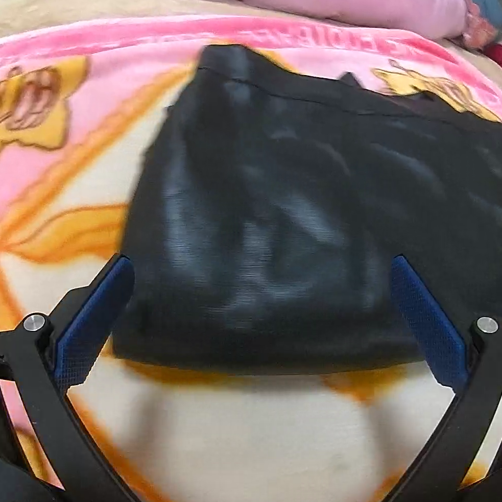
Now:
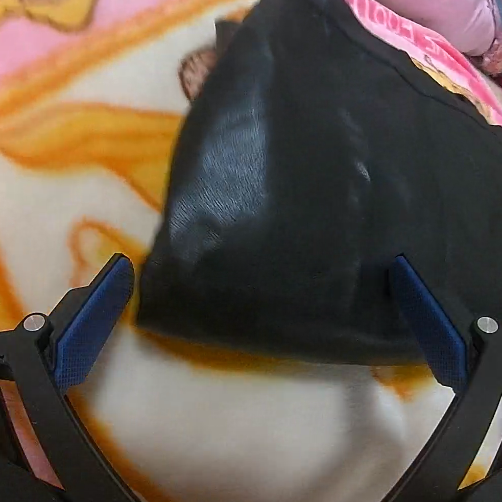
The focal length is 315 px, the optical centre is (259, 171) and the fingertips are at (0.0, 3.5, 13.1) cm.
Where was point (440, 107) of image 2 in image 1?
[379, 120]
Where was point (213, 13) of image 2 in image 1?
[165, 98]
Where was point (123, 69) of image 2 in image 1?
[98, 172]
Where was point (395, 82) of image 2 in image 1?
[324, 114]
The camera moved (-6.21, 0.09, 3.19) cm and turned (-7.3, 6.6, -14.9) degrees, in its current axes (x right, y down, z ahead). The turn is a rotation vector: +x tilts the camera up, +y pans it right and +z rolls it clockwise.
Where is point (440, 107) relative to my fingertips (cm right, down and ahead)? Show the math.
In image 1: (379, 120)
Lens distortion: too large to triangulate
Estimated depth ≈ 21.6 cm
Right of the camera ≈ 14.3 cm
Down from the camera ≈ -5.1 cm
From the fingertips = (right, down, depth) - fingertips = (14.3, -5.1, 21.6) - (0.0, 3.5, 13.1) = (14.3, -8.6, 8.5) cm
Between the fingers? no
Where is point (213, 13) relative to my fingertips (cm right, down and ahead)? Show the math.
In image 1: (165, 98)
Lens distortion: significant, but it mostly cancels in the depth
With the camera's turn undone = (165, 98) rotated by (7.3, -6.6, 14.9) degrees = (149, 22)
Disparity in x = 149 - 213 = -64 px
Pixels from centre = 149 - 259 = -110 px
Depth = (focal length · move right - pixels from centre · move ahead) / disparity = (315 · (-6.21) - (-110) · 3.19) / (-64) = (-1956.15 - (-350.9)) / (-64) = -1605.25 / (-64) = 25.1 cm
Right of the camera ≈ -4.1 cm
Down from the camera ≈ -14.0 cm
From the fingertips = (right, down, depth) - fingertips = (-4.1, -14.0, 25.1) - (0.0, 3.5, 13.1) = (-4.1, -17.5, 12.0) cm
Between the fingers? no
